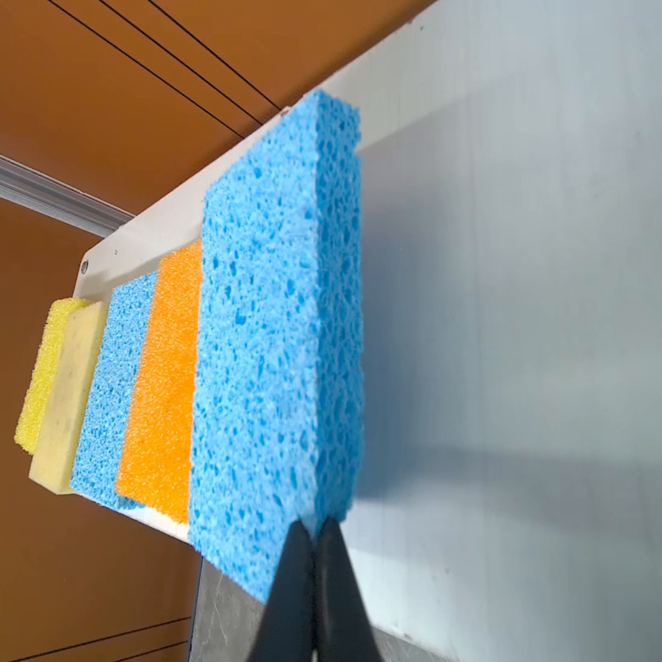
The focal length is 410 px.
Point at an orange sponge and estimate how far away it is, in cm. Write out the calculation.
Location: (157, 449)
Opposite edges: (151, 507), (166, 257)
Size in pixels = √((166 - 151)² + (507 - 257)²) = 250 px
Physical size ≈ 11.6 cm
Depth = focal length × physical size / size in pixels = 410 × 11.6 / 250 = 19.0 cm
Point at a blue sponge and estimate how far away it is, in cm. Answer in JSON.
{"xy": [277, 431], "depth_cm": 10.0}
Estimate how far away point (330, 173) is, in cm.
10.3
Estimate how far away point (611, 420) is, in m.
0.087
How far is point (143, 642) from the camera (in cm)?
68.6
